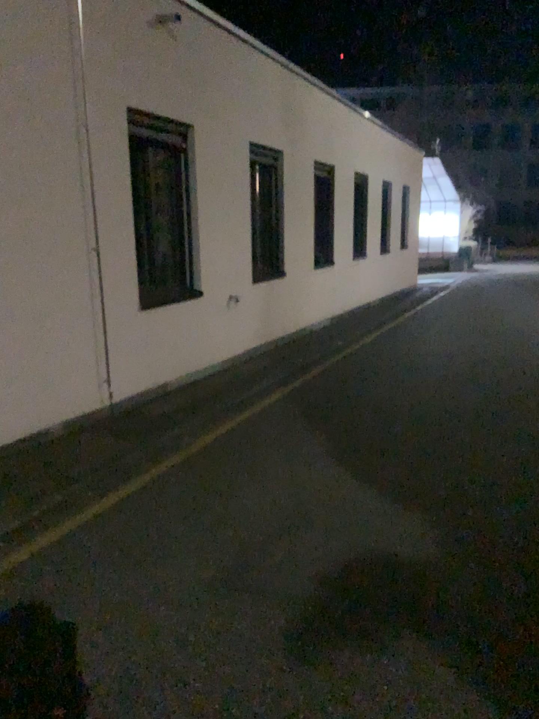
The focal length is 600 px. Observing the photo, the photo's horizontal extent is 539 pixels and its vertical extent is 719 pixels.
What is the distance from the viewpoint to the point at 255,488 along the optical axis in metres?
3.75

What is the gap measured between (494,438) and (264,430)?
1.76 metres

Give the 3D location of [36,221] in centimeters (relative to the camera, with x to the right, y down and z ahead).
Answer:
(-162, -91, 420)

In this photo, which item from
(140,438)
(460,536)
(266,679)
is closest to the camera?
(266,679)

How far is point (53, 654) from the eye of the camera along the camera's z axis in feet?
7.37

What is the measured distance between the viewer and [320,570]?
2.77m

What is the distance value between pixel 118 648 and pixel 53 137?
11.4 feet

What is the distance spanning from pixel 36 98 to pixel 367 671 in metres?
3.99

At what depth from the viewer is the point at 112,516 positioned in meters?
3.39

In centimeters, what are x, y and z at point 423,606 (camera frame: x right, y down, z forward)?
(64, 105, 247)

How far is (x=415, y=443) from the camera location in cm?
438

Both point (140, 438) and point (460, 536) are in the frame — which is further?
point (140, 438)

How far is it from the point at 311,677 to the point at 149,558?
3.64 ft

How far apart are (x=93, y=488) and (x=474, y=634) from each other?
7.89 feet

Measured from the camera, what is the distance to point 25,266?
13.6 ft

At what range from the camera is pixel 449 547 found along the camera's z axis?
294cm

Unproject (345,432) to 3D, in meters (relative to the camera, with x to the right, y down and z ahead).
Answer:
(0.61, 0.64, 4.74)

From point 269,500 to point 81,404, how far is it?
78.2 inches

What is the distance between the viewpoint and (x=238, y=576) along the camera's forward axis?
108 inches

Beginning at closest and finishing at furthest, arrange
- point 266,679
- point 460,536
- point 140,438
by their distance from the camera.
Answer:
point 266,679 → point 460,536 → point 140,438

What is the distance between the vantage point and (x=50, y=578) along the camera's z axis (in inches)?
109

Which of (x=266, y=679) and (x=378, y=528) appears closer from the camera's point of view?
(x=266, y=679)
